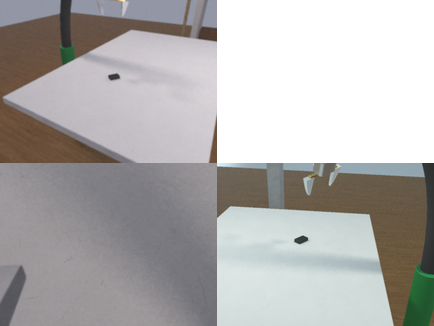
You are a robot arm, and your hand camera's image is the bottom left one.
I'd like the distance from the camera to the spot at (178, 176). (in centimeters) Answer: That's 34.4 centimeters.
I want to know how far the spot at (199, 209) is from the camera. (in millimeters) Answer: It's 357 millimeters away.
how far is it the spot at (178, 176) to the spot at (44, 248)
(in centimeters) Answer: Estimated: 15.5 centimeters.
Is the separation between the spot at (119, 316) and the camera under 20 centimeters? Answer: no
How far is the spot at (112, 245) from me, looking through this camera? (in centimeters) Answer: 37.3 centimeters.
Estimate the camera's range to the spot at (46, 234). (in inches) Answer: Roughly 14.6 inches.
